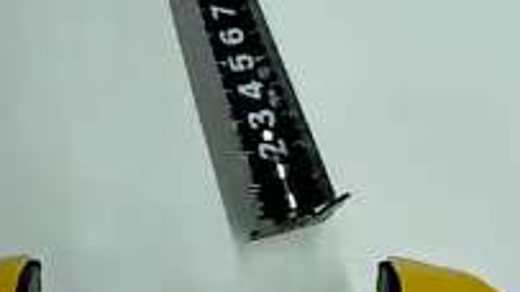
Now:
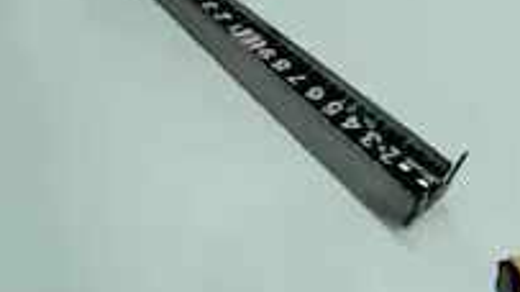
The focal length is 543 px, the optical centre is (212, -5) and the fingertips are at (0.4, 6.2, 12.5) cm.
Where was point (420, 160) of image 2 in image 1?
[302, 171]
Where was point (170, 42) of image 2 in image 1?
out of view
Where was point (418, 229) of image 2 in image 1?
[262, 249]
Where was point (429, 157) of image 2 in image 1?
[313, 173]
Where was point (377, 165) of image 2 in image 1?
[246, 157]
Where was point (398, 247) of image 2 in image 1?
[237, 262]
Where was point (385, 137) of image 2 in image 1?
[280, 123]
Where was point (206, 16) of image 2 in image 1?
out of view
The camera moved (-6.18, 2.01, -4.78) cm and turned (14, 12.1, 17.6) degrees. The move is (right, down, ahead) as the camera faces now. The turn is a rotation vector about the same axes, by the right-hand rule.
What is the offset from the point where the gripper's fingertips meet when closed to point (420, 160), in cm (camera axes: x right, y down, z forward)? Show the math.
Same point in image 1: (302, 171)
Lens distortion: too large to triangulate
Depth by eye ~ 18.3 cm
Right of the camera ~ 7.6 cm
Down from the camera ~ 6.1 cm
Offset = (right, down, depth) - fingertips = (7.6, 6.1, 18.3) - (0.4, 6.2, 12.5) = (7.2, -0.1, 5.8) cm
Between the fingers? no
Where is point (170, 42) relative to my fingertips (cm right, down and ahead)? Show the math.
Same point in image 1: out of view, so can't triangulate
Depth by eye ~ 26.4 cm
Right of the camera = (x - centre x) * depth / focal length = (170 - 212) * 26.4 / 543 = -2.0 cm
Down from the camera = (y - centre y) * depth / focal length = (42 - (-5)) * 26.4 / 543 = 2.3 cm
Offset = (right, down, depth) - fingertips = (-2.0, 2.3, 26.4) - (0.4, 6.2, 12.5) = (-2.4, -3.9, 13.9) cm
Between the fingers? no
